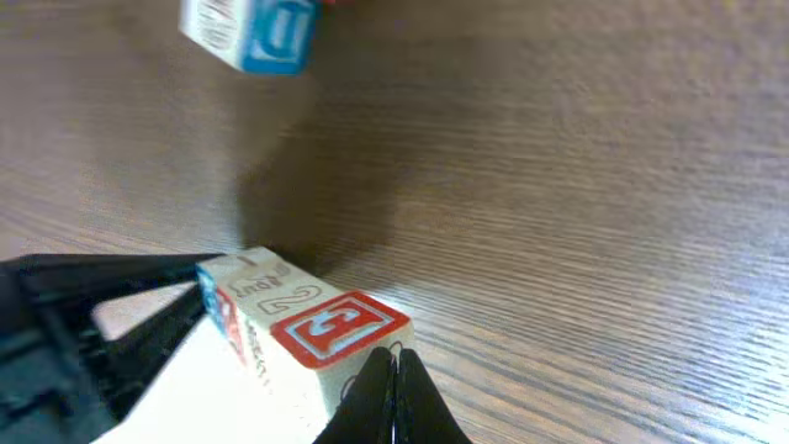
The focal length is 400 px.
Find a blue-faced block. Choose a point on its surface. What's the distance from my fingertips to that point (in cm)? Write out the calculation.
Where the fingertips would meet: at (390, 367), depth: about 9.5 cm
Blue-faced block: at (247, 30), depth: about 12.9 cm
Ahead = object depth - fingertip depth = 12.9 - 9.5 = 3.4 cm
Right of the fingertips: about -4.6 cm
Down from the fingertips: about -9.7 cm
Distance = sqrt(ahead^2 + right^2 + down^2) = sqrt(3.4^2 + (-4.6)^2 + (-9.7)^2) = 11.3 cm
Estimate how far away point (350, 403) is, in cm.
6.6
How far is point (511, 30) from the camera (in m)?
0.12
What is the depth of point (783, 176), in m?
0.10
